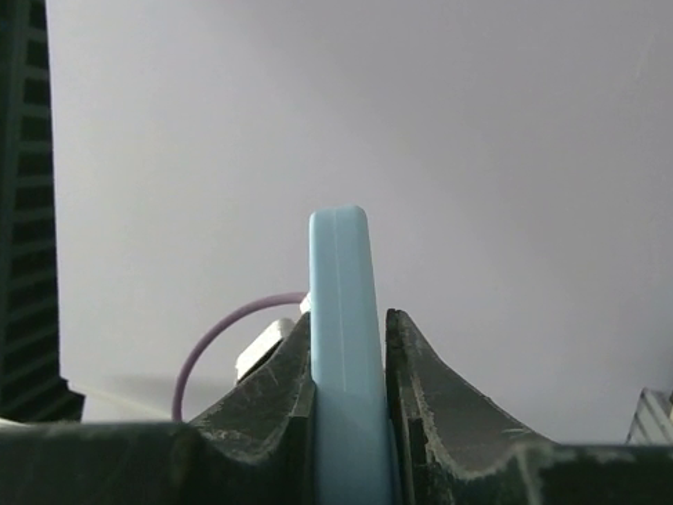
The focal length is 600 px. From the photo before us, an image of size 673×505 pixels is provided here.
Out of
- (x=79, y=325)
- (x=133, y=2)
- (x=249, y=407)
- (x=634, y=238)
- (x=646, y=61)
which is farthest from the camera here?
(x=79, y=325)

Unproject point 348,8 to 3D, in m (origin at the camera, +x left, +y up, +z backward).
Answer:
(-0.015, 0.293, -0.721)

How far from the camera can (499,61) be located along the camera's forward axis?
2.255 feet

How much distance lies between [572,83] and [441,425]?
2.232 ft

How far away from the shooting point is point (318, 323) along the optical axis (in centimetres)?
10.8

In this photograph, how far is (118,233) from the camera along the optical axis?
0.942 meters

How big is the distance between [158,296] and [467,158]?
53.1 centimetres

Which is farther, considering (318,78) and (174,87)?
(174,87)

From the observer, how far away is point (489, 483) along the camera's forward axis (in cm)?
4.4

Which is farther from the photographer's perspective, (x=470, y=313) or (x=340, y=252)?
(x=470, y=313)

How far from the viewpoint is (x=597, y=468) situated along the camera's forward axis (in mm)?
32

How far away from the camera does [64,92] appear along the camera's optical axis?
2.917ft

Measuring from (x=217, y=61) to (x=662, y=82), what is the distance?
0.543 m

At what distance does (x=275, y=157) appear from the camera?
810 millimetres

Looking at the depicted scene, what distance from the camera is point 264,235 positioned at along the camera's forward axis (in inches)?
33.77

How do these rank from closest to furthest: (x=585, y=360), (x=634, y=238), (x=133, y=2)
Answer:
(x=634, y=238) → (x=585, y=360) → (x=133, y=2)

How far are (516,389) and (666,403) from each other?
0.184 m

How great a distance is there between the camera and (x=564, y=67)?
2.193ft

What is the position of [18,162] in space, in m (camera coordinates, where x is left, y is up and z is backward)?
(1.330, 0.376, -2.566)

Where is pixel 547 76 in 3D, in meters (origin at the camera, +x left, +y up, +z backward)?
(-0.243, 0.202, -0.676)

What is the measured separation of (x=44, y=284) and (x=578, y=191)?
2844mm

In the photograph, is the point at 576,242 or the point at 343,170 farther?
the point at 343,170

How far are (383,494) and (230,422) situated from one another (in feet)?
0.087
